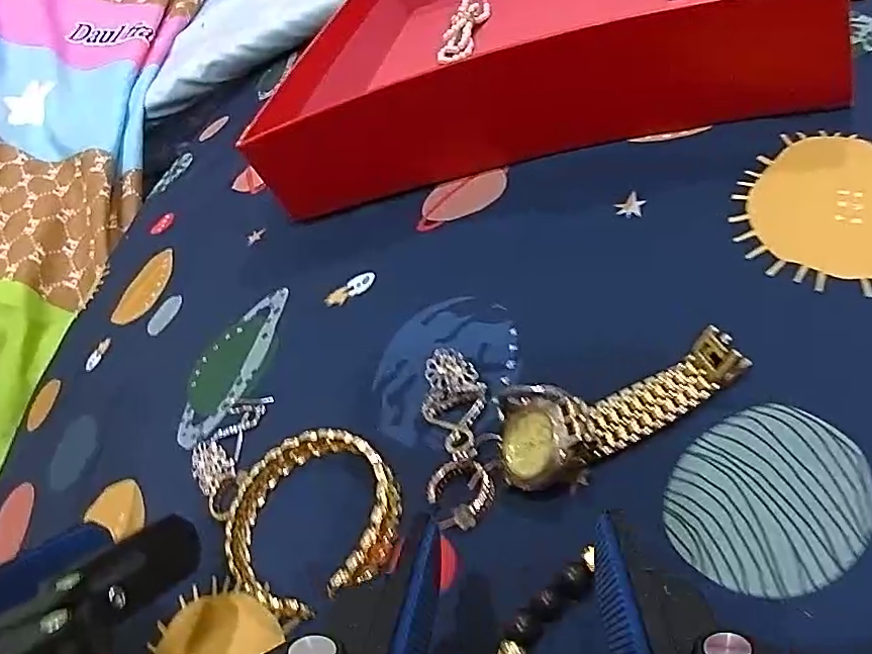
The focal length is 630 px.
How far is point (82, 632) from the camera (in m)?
0.094
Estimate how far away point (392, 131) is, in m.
0.221
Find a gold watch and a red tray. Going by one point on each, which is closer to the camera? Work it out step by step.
Gold watch: at (555, 435), depth ≈ 14.9 cm
Red tray: at (583, 52), depth ≈ 18.6 cm
Depths: 14.9 < 18.6
Closer to the camera: gold watch
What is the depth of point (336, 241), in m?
0.249
